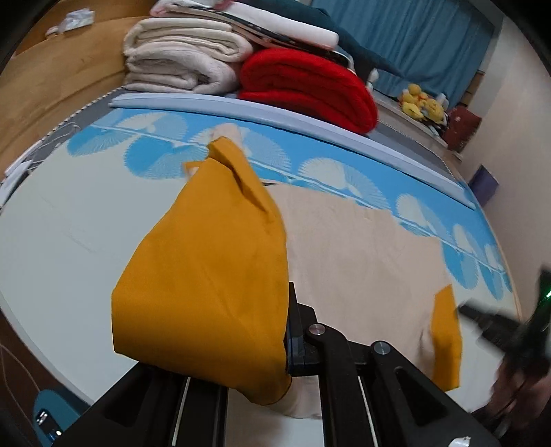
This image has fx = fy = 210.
Check: the spot at (250, 123) nearer than 40 cm to camera? True or false?
=> false
distance camera the spot at (320, 273)
=> approximately 30.5 cm
the depth at the spot at (350, 261)?
=> approximately 32.9 cm
Judging by depth only, is the spot at (189, 146) nearer to the viewer than the spot at (343, 269)? True or false?
=> false
